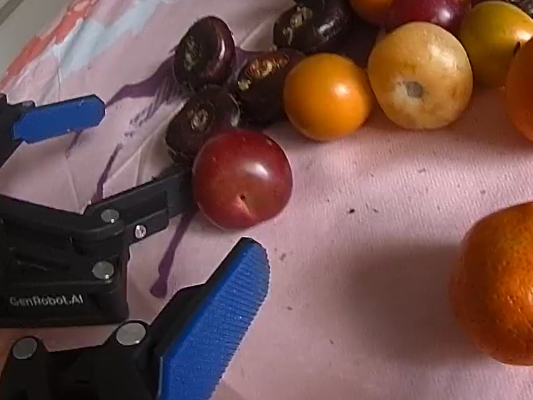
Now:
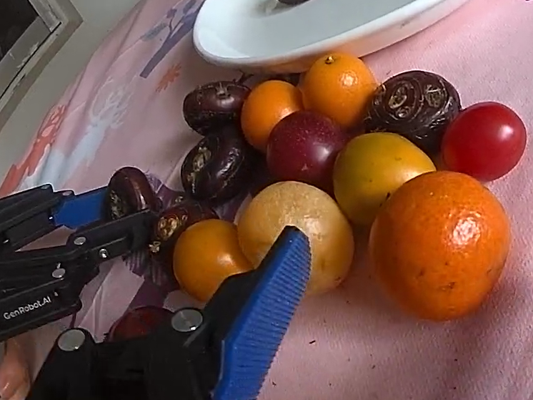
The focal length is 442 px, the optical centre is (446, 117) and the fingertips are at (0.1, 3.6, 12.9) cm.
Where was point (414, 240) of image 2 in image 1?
out of view
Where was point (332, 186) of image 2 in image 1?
[460, 37]
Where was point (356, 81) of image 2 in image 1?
out of view
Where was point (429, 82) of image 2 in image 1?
out of view
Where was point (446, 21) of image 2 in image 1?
out of view
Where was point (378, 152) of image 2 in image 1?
[507, 13]
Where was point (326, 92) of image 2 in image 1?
out of view
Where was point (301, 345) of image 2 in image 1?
[410, 174]
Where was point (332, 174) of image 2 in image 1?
[460, 28]
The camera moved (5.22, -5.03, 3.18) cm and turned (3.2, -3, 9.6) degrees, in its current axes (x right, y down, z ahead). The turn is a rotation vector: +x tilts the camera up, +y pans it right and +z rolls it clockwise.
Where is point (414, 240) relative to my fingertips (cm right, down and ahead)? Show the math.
In image 1: out of view, so can't triangulate
Depth ≈ 11.4 cm
Right of the camera = (x - centre x) · depth / focal length = (414 - 446) · 11.4 / 442 = -0.8 cm
Down from the camera = (y - centre y) · depth / focal length = (240 - 117) · 11.4 / 442 = 3.2 cm
Offset = (right, down, depth) - fingertips = (-0.8, 3.2, 11.4) - (0.1, 3.6, 12.9) = (-0.9, -0.4, -1.5) cm
Between the fingers? yes
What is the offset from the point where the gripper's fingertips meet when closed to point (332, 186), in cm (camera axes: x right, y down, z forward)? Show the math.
In image 1: (460, 37)
Lens distortion: small
With the camera's turn undone = (460, 37) rotated by (-3.2, 3, -9.6) degrees = (471, 59)
Parallax in x = 471 - 332 = 139 px
Pixels from centre = 471 - 446 = 25 px
Depth = (focal length · move right - pixels from centre · move ahead) / parallax = (442 · 5.22 - 25 · 3.18) / 139 = (2307.24 - 79.5) / 139 = 2227.74 / 139 = 16.0 cm
Right of the camera ≈ -4.3 cm
Down from the camera ≈ 2.6 cm
Offset = (right, down, depth) - fingertips = (-4.3, 2.6, 16.0) - (0.1, 3.6, 12.9) = (-4.4, -1.0, 3.1) cm
Between the fingers? no
